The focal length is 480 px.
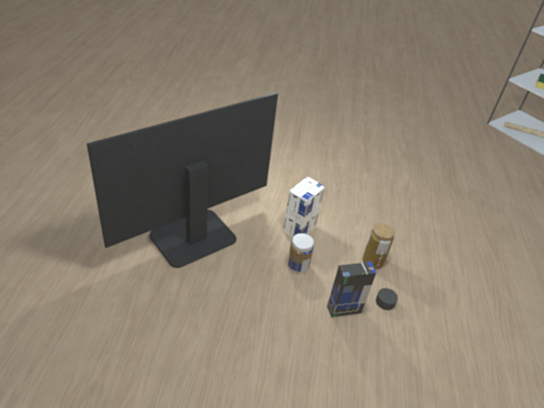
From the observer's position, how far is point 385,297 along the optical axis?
4.295 ft

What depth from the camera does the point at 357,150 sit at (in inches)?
74.43

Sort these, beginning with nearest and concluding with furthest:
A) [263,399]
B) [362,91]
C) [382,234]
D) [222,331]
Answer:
[263,399], [222,331], [382,234], [362,91]

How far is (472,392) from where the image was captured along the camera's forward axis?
1.152 metres

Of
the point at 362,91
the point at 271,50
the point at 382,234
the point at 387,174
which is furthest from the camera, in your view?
the point at 271,50

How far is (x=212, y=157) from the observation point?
1.288 m

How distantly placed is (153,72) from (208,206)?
1.075 m

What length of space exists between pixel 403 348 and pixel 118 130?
1.270 m

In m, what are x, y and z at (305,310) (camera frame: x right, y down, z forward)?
(0.089, 0.284, 1.283)

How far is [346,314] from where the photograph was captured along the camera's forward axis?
1278mm

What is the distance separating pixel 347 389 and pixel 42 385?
2.242ft

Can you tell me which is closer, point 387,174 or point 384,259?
point 384,259

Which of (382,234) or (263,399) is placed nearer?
(263,399)

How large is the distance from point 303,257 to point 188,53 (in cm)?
148.0

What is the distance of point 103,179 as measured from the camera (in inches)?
43.78

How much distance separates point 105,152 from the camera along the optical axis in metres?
1.073

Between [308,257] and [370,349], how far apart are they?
0.960 feet

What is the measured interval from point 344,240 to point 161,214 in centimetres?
56.9

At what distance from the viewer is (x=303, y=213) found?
140.2 cm

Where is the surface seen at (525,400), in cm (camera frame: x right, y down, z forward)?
(60.5, 46.9, 115.0)

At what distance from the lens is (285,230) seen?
148.9cm

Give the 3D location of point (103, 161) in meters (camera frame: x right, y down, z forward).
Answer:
(-0.379, -0.095, 1.083)

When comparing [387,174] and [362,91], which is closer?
[387,174]
